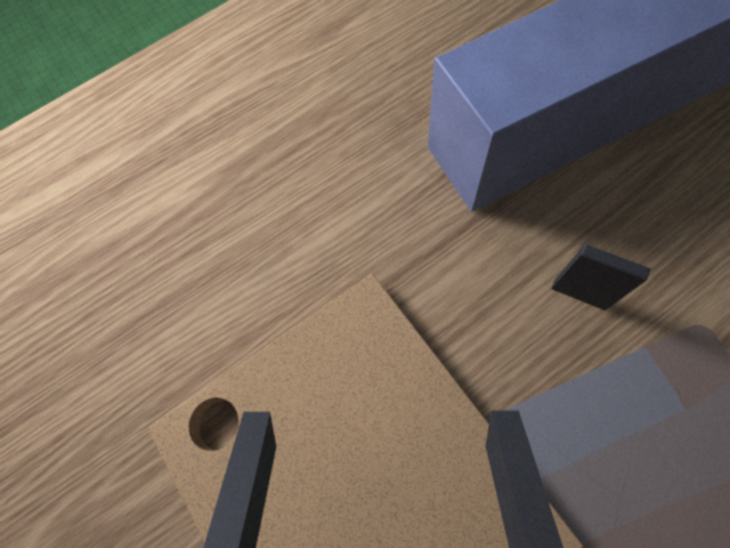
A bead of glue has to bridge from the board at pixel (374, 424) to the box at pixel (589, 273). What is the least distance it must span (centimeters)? about 7.9 cm
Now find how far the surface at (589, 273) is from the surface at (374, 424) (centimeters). about 13.2 cm
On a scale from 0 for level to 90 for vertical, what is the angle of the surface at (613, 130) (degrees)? about 90°
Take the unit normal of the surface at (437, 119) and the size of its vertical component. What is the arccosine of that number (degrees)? about 90°
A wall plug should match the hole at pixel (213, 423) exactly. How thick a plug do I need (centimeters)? about 2.7 cm
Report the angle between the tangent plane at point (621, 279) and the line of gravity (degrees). about 0°
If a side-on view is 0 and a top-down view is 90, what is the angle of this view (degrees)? about 69°
